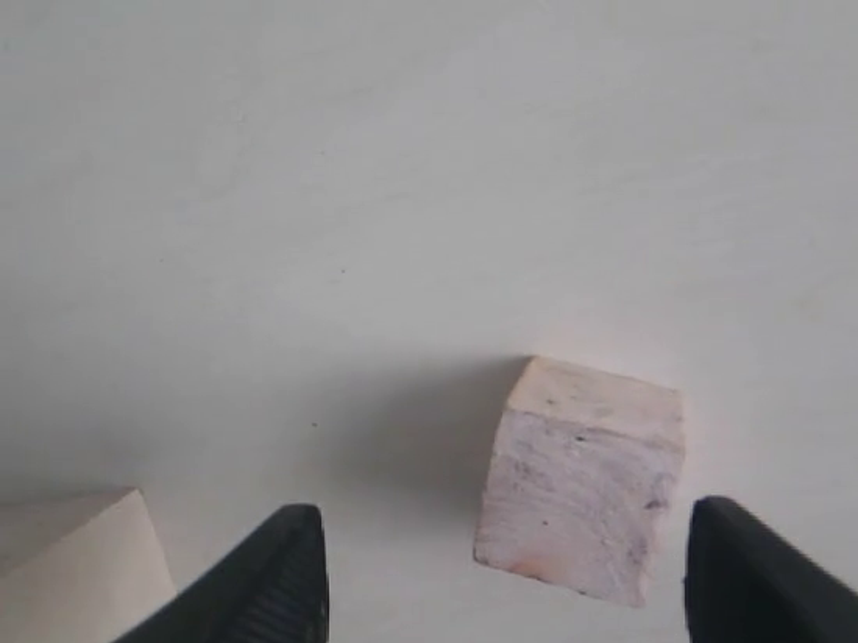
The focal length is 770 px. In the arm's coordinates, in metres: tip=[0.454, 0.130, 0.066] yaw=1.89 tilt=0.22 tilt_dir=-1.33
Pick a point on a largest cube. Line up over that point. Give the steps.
Largest cube: pixel (587, 453)
Where the gripper would land: (546, 444)
Gap right in the picture ~ 0.008 m
Gap up in the picture ~ -0.001 m
Picture right, in the arm's axes = (cos(yaw), sin(yaw)) = (cos(1.89), sin(1.89)) = (-0.314, 0.949)
Picture up, in the arm's axes = (-sin(yaw), cos(yaw)) = (-0.949, -0.314)
Move = gap right * picture right + gap up * picture up = 0.008 * (-0.314, 0.949) + (-0.001) * (-0.949, -0.314) = (-0.002, 0.008) m
Target = tip + move = (0.454, 0.130) + (-0.002, 0.008) = (0.452, 0.138) m
Distance to move = sqrt((-0.002)**2 + 0.008**2) = 0.008 m
Lined up to begin with (within 0.02 m)? 0.008 < 0.02, so yes
